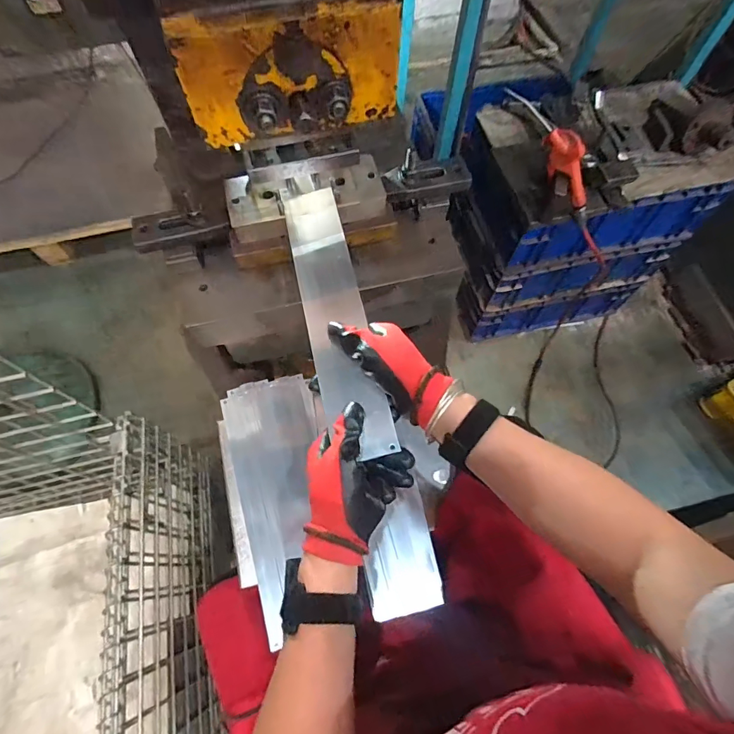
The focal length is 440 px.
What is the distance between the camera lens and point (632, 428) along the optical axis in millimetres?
1243

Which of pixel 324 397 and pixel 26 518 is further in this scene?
pixel 26 518

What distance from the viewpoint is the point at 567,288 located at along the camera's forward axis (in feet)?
3.65

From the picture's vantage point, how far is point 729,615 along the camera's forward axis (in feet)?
0.80

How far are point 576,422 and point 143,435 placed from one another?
1042 mm

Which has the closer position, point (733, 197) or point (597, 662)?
point (597, 662)

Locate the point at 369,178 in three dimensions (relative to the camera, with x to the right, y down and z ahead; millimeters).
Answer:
(3, -229, 533)

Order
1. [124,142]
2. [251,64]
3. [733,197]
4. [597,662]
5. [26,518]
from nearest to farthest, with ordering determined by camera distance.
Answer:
[251,64]
[597,662]
[26,518]
[733,197]
[124,142]

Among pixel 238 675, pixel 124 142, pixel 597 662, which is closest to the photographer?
pixel 597 662

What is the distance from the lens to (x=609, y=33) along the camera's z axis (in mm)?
1752

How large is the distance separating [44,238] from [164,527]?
1.00 metres

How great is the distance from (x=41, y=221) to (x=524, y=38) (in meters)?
1.78

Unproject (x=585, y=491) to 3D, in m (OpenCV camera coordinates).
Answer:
(0.171, 0.097, 0.343)

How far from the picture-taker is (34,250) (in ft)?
4.17

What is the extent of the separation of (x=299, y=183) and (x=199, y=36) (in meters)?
0.25

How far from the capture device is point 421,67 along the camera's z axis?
1.66 m

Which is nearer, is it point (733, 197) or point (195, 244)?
point (195, 244)

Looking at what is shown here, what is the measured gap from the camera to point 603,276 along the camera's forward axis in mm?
1090

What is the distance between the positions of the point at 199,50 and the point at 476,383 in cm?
111.9

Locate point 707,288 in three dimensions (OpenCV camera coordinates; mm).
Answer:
(932, -216, 1203)

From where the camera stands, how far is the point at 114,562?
61.3cm

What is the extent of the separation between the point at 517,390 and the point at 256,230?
97.1 centimetres

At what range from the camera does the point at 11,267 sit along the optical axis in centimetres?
126.8
